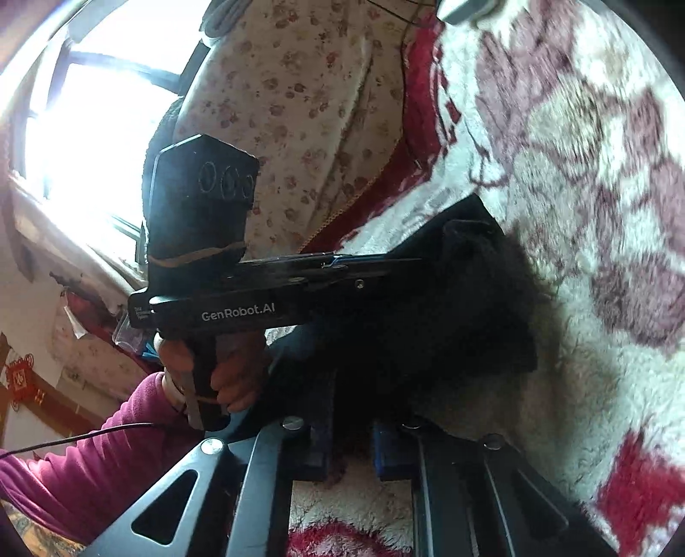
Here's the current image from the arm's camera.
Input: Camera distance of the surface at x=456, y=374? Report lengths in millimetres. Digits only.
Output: 109
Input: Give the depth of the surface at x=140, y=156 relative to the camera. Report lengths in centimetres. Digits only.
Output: 108.4
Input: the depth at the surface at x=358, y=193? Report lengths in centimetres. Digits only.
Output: 41.0
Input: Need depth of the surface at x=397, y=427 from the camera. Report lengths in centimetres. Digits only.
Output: 7.8
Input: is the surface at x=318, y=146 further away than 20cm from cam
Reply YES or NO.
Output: YES
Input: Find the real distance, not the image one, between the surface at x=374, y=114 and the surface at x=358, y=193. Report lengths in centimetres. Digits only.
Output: 13.7
